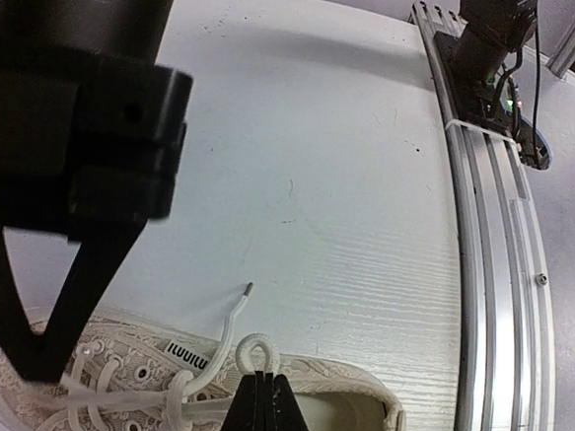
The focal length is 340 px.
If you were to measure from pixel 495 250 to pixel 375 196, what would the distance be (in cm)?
11.6

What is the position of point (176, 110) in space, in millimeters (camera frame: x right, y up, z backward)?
(-22, 20, -61)

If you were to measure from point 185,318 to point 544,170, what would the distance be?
39.9 centimetres

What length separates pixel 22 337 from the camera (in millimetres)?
72

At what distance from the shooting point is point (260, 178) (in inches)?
10.53

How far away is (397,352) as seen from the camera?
0.686 feet

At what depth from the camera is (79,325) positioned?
0.252 feet

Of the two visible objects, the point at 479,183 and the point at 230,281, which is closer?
the point at 230,281

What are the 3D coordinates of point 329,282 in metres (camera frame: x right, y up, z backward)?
(0.030, -0.047, -0.230)

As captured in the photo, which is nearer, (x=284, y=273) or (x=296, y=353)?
(x=296, y=353)

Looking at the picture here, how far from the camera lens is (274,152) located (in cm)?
28.3

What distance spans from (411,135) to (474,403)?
0.250 metres

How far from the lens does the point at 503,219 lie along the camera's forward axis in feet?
0.871

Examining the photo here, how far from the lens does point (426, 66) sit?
15.62 inches

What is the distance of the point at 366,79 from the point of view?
35.8cm

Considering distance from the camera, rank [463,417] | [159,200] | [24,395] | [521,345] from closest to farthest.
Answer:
[159,200] < [24,395] < [463,417] < [521,345]

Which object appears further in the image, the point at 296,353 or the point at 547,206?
the point at 547,206

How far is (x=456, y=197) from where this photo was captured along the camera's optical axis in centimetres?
28.6

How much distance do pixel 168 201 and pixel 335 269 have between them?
0.592ft

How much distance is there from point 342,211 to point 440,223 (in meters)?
0.089

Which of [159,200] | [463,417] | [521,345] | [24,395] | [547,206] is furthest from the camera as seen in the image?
[547,206]

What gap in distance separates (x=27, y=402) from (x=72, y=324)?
0.114 meters

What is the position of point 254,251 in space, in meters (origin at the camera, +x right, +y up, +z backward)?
(-0.023, -0.025, -0.235)
